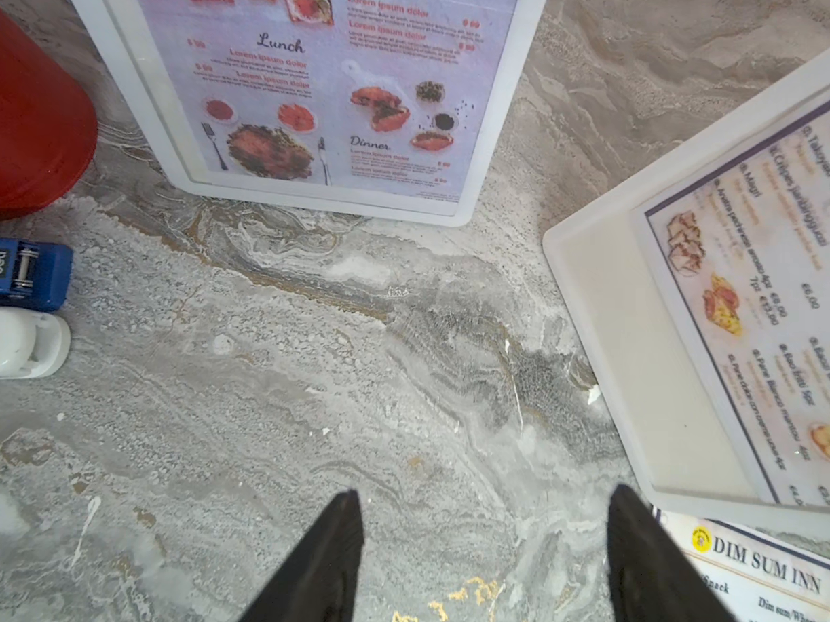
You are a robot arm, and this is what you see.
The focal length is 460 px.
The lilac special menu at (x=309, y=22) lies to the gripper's left.
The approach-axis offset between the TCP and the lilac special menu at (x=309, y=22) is 0.126 meters.
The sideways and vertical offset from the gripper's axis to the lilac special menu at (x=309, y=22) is 0.065 meters to the left and 0.082 meters up.
